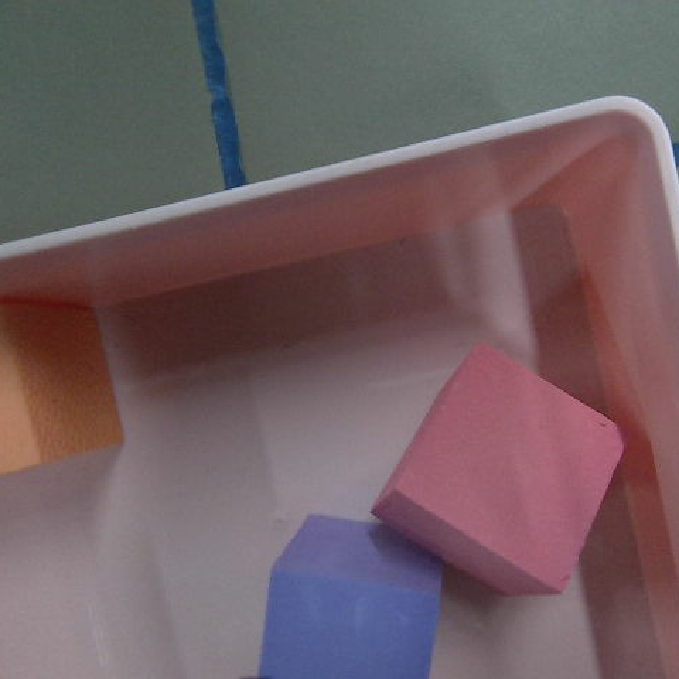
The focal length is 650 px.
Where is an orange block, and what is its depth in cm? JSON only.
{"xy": [37, 395], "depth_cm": 24.3}
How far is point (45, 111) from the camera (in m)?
0.296
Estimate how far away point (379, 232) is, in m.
0.267
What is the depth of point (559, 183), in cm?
25.1
